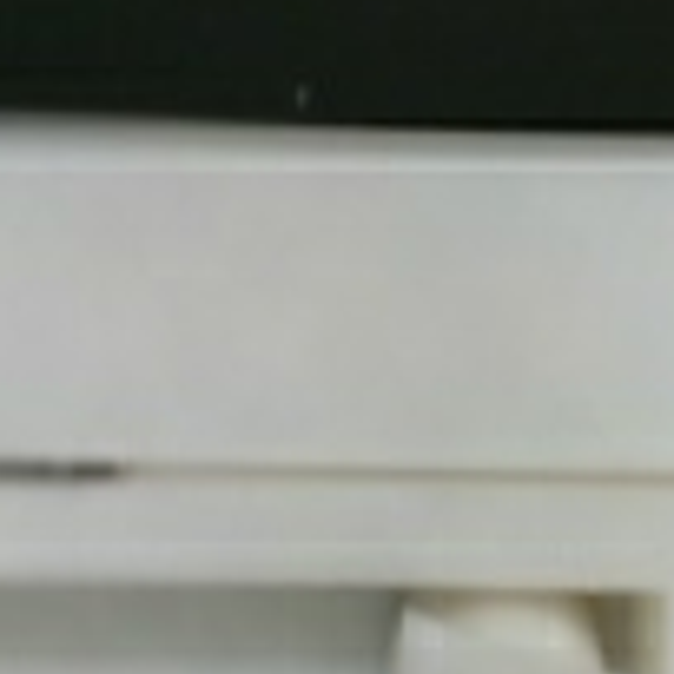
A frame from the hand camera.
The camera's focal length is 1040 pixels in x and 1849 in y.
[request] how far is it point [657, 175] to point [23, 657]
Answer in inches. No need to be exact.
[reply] The distance is about 4 inches.
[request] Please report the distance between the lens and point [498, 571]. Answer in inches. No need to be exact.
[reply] Somewhere near 5 inches.
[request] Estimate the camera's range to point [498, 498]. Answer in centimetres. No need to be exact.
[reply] 12 centimetres.
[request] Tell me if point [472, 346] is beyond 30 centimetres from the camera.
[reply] no
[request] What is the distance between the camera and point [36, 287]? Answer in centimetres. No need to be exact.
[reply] 12 centimetres or so.
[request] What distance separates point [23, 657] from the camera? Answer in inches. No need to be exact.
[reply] Approximately 6 inches.
